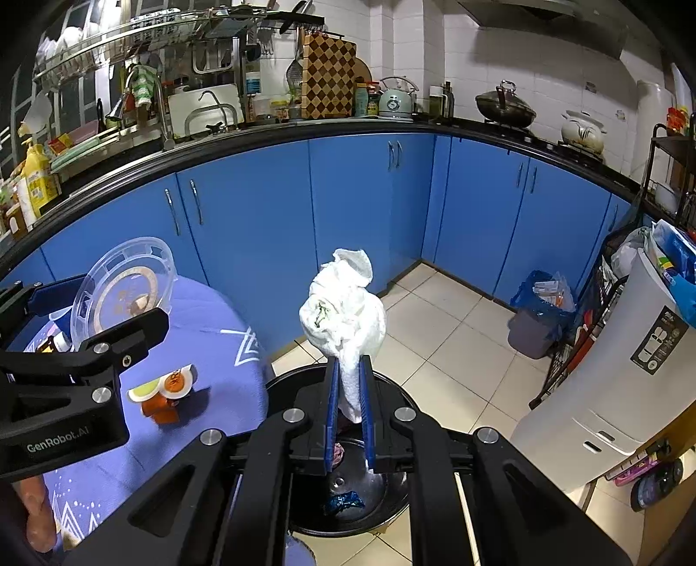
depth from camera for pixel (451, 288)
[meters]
Approx. 1.35 meters.
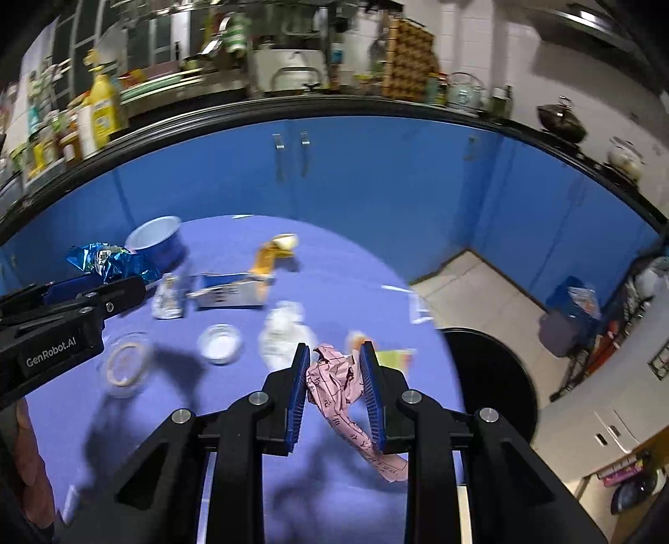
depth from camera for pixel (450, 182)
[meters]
Approx. 0.89 meters.
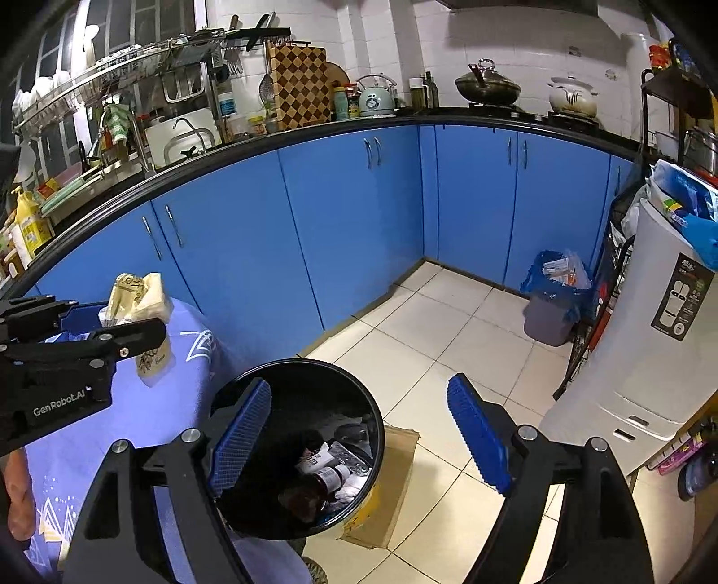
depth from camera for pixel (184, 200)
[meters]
Approx. 0.54 meters.
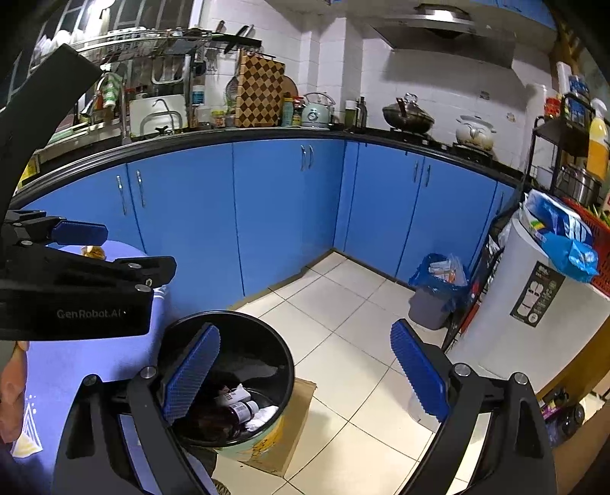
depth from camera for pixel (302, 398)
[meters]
Approx. 0.47 meters.
